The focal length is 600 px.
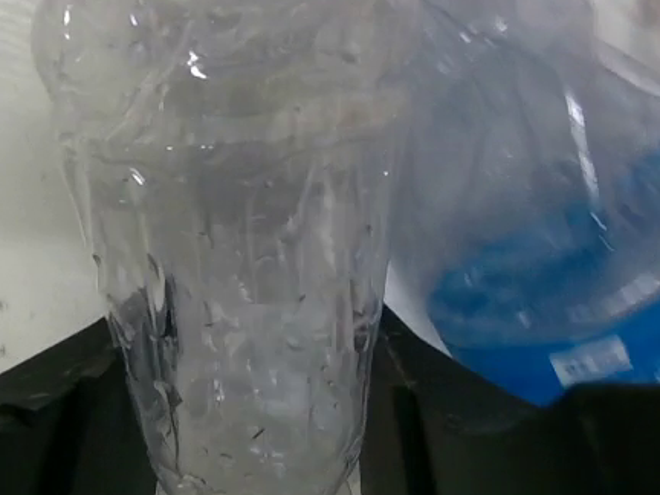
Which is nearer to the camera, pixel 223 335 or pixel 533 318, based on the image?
pixel 223 335

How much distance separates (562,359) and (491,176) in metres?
0.05

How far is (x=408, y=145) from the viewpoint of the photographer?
0.511 feet

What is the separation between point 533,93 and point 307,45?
0.06m

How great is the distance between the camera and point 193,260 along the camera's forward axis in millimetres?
107

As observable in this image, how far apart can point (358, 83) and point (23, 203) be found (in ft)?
0.30

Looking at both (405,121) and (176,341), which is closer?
(176,341)

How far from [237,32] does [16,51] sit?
59 mm

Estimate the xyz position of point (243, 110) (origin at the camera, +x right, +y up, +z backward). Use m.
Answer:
(-0.016, 0.026, -0.111)

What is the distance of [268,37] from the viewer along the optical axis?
116 millimetres

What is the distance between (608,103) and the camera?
167mm

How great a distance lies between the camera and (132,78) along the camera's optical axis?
11.3cm

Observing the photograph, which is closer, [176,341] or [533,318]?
[176,341]

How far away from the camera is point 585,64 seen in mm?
163

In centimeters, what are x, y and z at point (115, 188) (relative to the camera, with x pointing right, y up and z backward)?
(-3.9, 1.1, -10.6)

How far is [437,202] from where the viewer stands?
159mm

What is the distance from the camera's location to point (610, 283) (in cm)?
13.1
